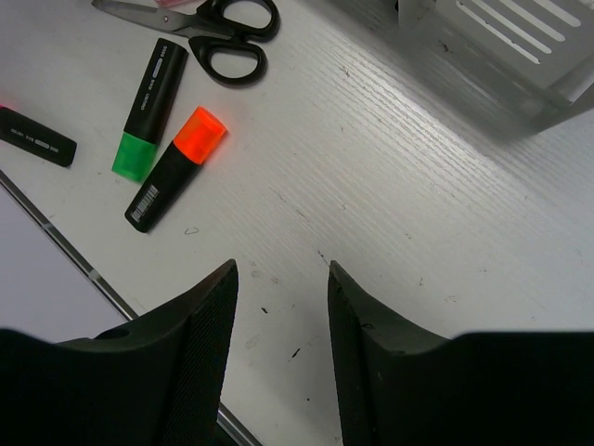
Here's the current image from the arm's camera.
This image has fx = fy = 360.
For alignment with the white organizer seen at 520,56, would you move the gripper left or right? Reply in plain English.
With respect to the fingers, the white organizer seen at 520,56 is located on the right.
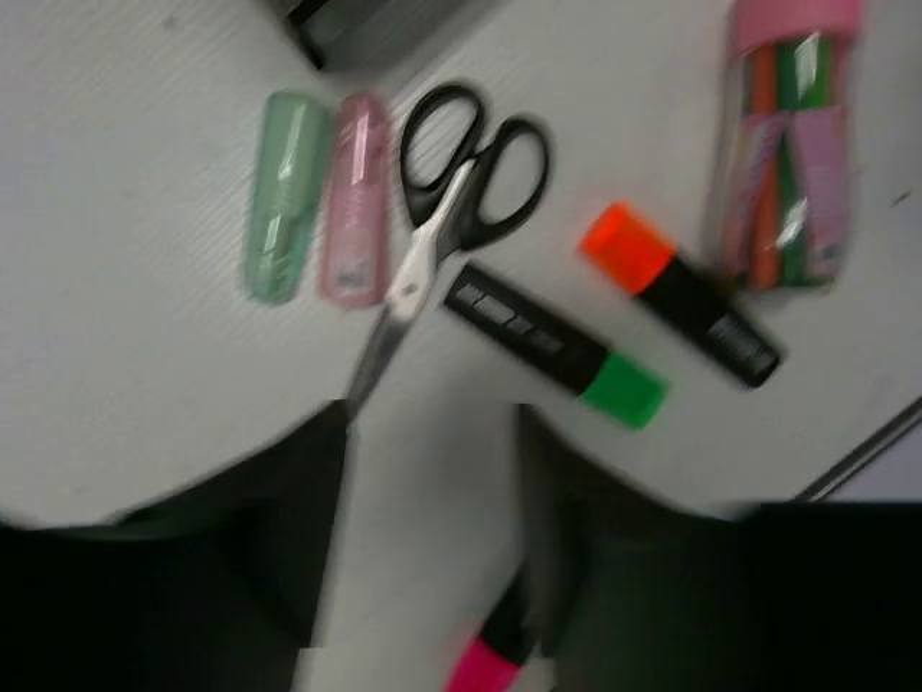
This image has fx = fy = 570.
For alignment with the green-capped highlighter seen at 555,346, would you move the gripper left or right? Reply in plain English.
With respect to the fingers, the green-capped highlighter seen at 555,346 is located on the right.
